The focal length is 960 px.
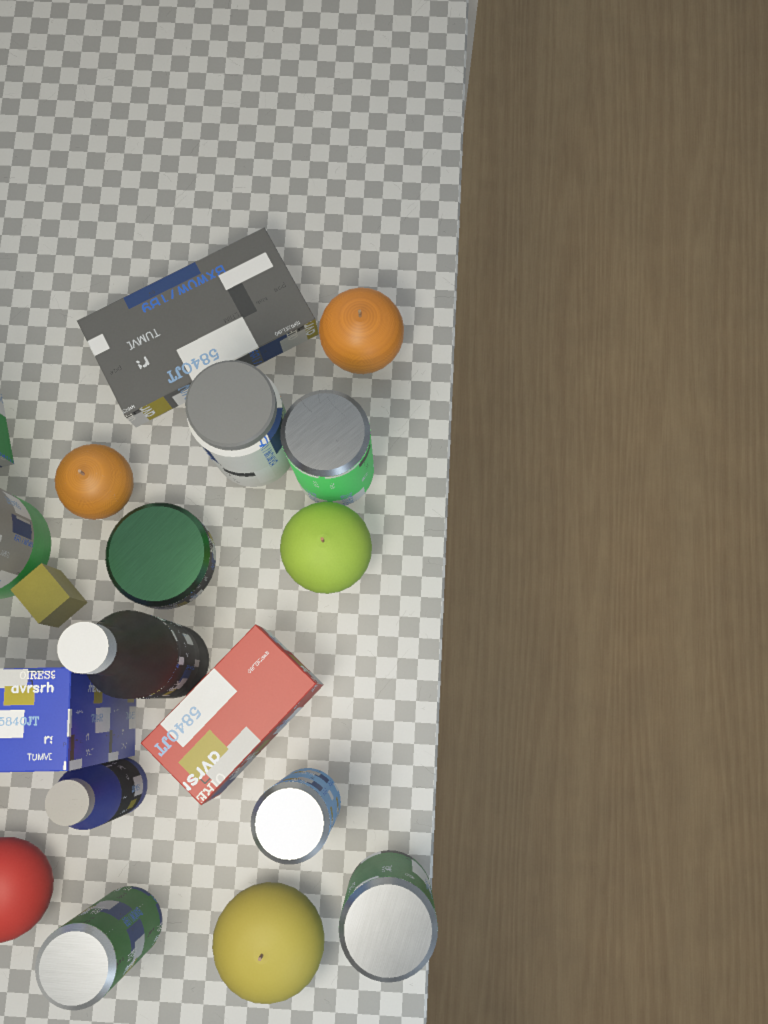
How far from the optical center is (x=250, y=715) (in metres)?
0.706

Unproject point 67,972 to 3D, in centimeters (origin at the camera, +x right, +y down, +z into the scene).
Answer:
(-20.5, 29.8, 62.1)

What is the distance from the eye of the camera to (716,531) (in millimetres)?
1453

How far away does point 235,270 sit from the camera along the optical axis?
2.675 ft

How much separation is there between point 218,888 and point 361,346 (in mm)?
445

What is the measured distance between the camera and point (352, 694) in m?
0.784

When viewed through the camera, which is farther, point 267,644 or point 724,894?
point 724,894

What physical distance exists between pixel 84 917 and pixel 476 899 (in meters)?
0.833

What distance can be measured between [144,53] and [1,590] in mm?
513

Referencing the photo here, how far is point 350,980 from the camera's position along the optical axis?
0.743 meters

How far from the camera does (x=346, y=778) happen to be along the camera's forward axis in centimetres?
77.1

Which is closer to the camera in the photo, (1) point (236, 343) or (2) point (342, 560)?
(2) point (342, 560)

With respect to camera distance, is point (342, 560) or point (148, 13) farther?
point (148, 13)

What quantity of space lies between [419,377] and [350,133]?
0.792ft

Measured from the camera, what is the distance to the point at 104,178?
87.3cm

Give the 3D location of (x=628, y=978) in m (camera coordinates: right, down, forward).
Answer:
(0.340, 0.649, 1.337)

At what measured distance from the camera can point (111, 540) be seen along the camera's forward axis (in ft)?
2.541
